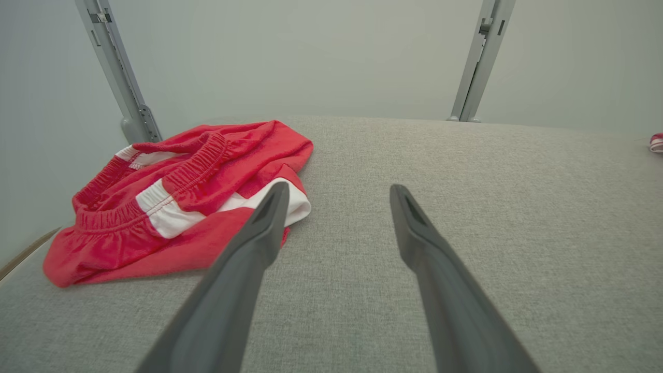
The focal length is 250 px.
**Question:** How far is point column 77, row 356 from where the picture was taken? A rough figure will do.
**Answer:** About 6 inches.

**Question:** what depth is point column 364, row 158 at
A rough figure will do.
**Answer:** About 12 inches.

**Question:** Which of point column 299, row 18 and point column 362, row 343 is the camera farther from?
**Answer:** Point column 299, row 18.

**Question:** Point column 347, row 181 and point column 355, row 51: which is further from the camera?
**Answer:** Point column 355, row 51.

**Question:** Checking: how far is point column 355, row 51 from point column 364, row 158? A rough figure will do.
**Answer:** About 20 inches.

**Question:** How far is point column 362, row 343 to point column 347, row 181? A rough figure will do.
**Answer:** About 6 inches.

**Question:** Please tell me the depth of point column 344, row 87 as seen from the camera. A rough figure will do.
**Answer:** About 29 inches.

